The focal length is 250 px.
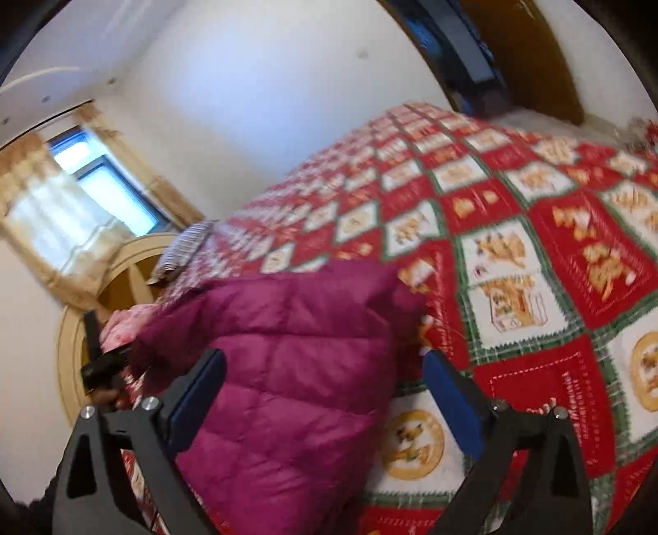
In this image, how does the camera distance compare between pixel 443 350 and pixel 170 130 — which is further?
pixel 170 130

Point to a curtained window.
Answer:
(95, 193)

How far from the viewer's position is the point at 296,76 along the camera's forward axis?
5.195 ft

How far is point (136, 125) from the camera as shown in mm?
1702

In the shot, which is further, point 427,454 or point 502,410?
point 427,454

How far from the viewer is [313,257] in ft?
1.426

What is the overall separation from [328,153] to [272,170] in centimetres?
131.5

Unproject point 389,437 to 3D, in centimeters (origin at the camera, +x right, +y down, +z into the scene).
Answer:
(5.1, 11.7, 15.6)

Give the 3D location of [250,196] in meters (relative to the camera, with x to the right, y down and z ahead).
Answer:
(-0.701, -0.840, 2.346)

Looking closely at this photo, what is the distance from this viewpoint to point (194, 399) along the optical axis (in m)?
0.080

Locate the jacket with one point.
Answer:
(279,370)

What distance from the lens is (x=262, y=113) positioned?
181.2 centimetres

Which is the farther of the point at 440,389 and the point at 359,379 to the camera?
the point at 359,379

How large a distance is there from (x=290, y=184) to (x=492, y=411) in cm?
107.1

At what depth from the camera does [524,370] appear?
121 mm

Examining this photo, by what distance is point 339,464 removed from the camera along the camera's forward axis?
0.121 metres

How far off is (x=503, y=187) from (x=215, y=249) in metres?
1.173

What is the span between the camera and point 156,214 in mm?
1862

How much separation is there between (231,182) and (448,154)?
2.305 m
